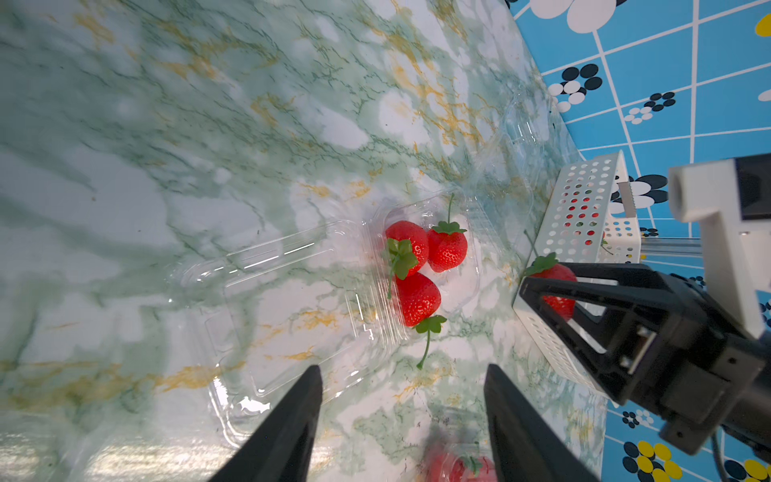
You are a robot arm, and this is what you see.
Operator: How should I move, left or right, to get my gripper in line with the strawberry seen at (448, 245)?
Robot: right
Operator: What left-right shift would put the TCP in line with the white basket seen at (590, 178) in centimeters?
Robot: right by 29.2 centimeters
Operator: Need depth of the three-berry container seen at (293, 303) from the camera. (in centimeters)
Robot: 17.5 centimeters
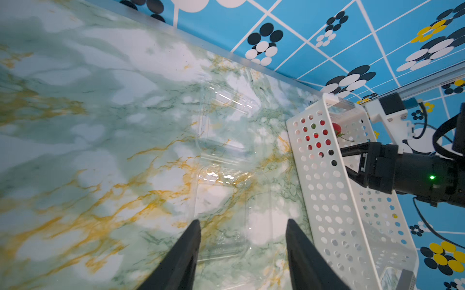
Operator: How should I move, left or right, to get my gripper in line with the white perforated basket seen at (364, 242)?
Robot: right
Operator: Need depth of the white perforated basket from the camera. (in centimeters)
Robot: 20.5 centimeters
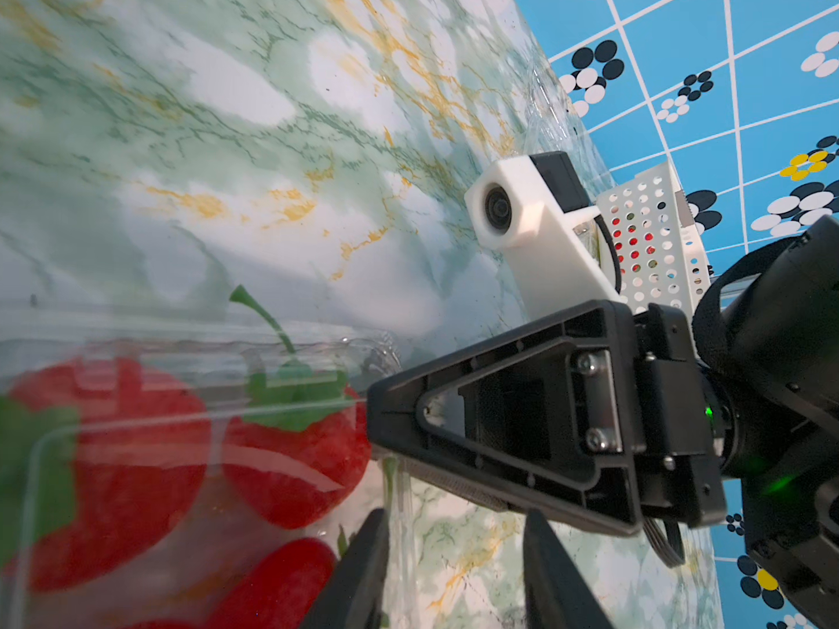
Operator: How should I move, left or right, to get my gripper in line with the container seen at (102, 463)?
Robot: left
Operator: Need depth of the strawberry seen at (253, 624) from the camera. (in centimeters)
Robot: 10.8 centimeters
